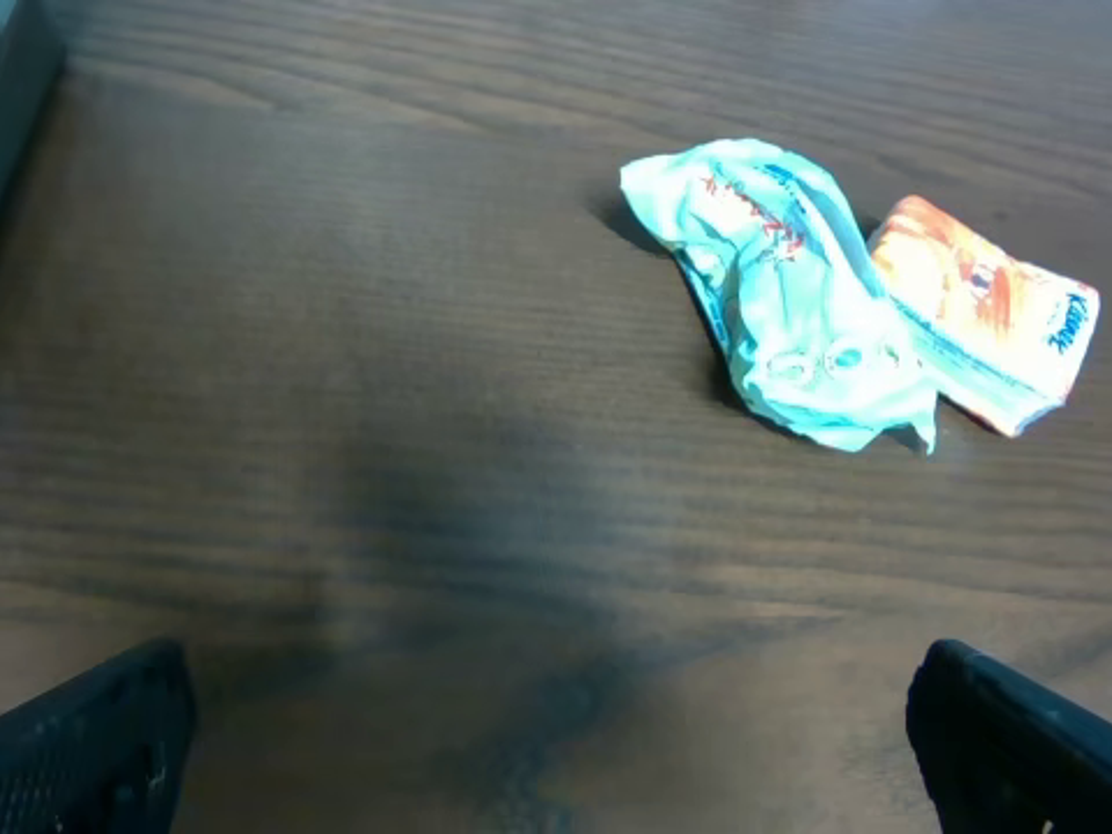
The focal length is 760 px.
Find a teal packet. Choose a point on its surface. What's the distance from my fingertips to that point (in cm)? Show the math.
Where the fingertips would meet: pixel (534, 684), depth ≈ 9.5 cm
Teal packet: pixel (740, 207), depth ≈ 22.5 cm
Forward = object depth − fingertip depth = 22.5 − 9.5 = 13.0 cm
Right of the fingertips ≈ 6.0 cm
Down from the fingertips ≈ -9.7 cm
Total distance = √(forward² + right² + down²) = √(13.0² + 6.0² + (-9.7)²) = 17.3 cm
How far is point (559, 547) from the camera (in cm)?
19.8
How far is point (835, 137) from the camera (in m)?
0.309
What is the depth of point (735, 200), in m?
0.226
